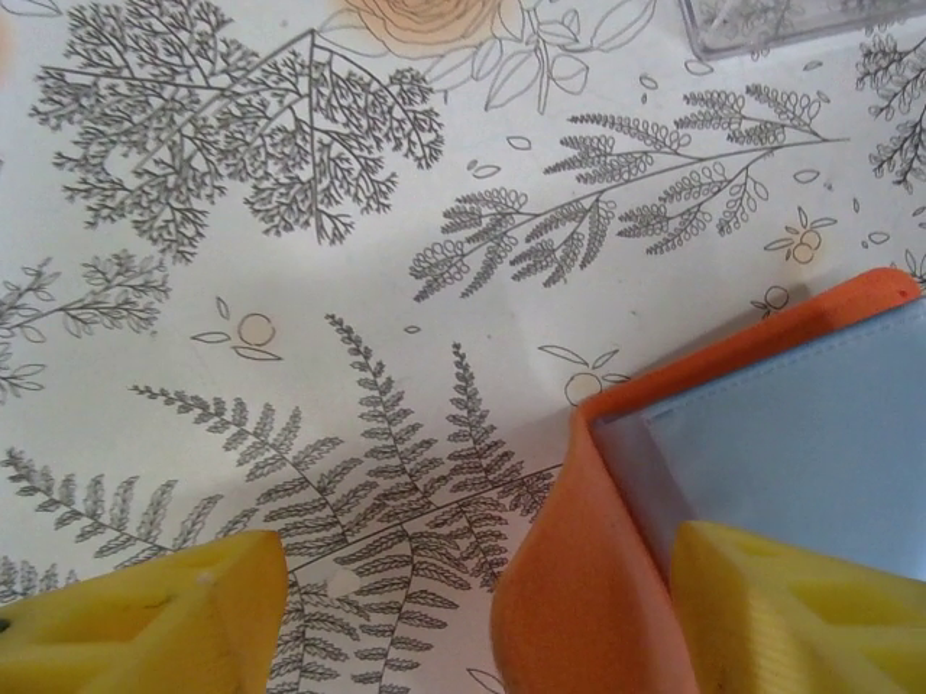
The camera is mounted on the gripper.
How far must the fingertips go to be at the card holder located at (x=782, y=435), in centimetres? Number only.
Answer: 6.2
